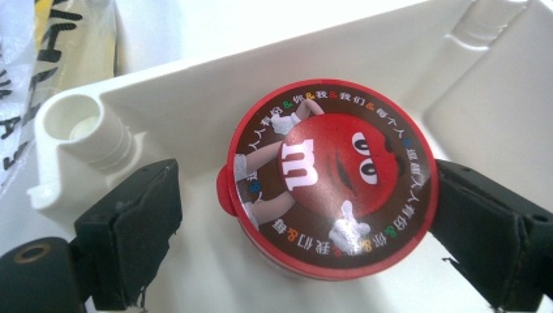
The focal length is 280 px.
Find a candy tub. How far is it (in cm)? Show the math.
Location: (331, 179)
Edge pixels: (255, 104), (406, 255)
Size in pixels = √((406 − 255)² + (255 − 104)²) = 214 px
Real size ≈ 6.3 cm
Distance = focal length × real size ÷ size in pixels = 280 × 6.3 ÷ 214 = 8.2 cm
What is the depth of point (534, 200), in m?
0.14
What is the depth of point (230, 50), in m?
0.10
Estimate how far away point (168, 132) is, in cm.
11.4
